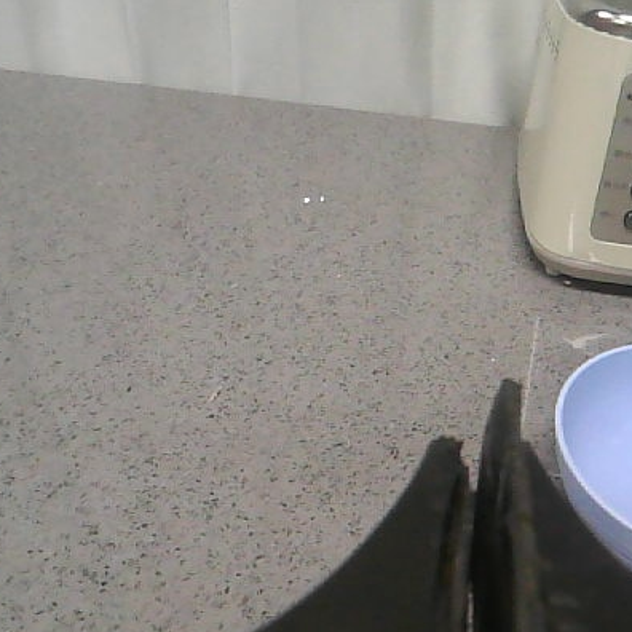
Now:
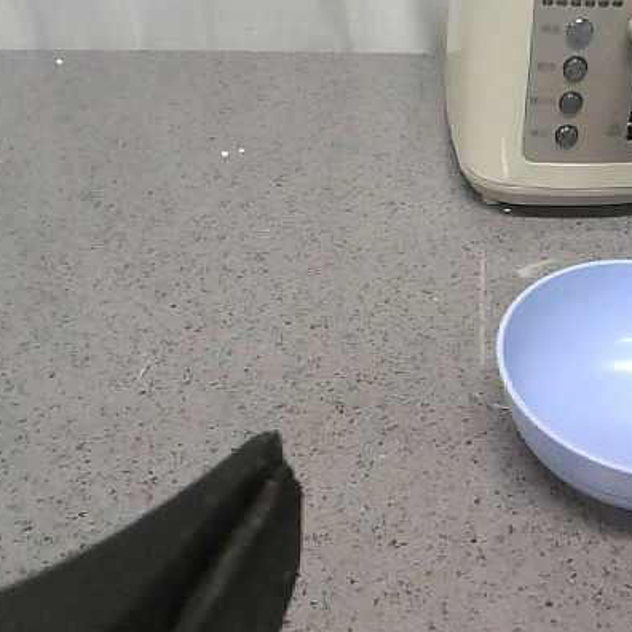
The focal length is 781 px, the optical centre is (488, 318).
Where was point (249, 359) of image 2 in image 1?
[313, 397]
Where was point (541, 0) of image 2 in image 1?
[626, 95]
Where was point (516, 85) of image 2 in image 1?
[593, 167]
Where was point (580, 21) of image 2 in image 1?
out of view
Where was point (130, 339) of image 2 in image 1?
[204, 364]
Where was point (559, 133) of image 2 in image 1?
[627, 216]
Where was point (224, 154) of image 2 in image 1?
[305, 200]
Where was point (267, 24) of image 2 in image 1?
[356, 84]
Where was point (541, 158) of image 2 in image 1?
[608, 238]
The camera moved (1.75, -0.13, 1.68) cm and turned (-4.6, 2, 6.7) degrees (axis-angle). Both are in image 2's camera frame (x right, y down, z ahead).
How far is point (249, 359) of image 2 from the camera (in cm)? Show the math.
Match in image 1: (313, 397)
Lens distortion: small
Corrected for the turn = (313, 397) rotated by (4.6, -2, -6.7) degrees = (292, 356)
Disparity in x = 292 - 249 = 43 px
Pixels from centre = 292 - 488 = -196 px
Depth = (focal length * move right - pixels from centre * move ahead) / disparity = (781 * 1.75 - (-196) * 1.68) / 43 = (1366.75 - (-329.28)) / 43 = 1696.03 / 43 = 39.4 cm
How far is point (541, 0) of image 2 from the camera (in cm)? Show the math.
Match in image 1: (626, 95)
Lens distortion: small
Corrected for the turn = (626, 95) rotated by (4.6, -2, -6.7) degrees = (570, 13)
Disparity in x = 570 - 541 = 29 px
Pixels from centre = 570 - 488 = 82 px
Depth = (focal length * move right - pixels from centre * move ahead) / disparity = (781 * 1.75 - 82 * 1.68) / 29 = (1366.75 - 137.76) / 29 = 1228.99 / 29 = 42.4 cm
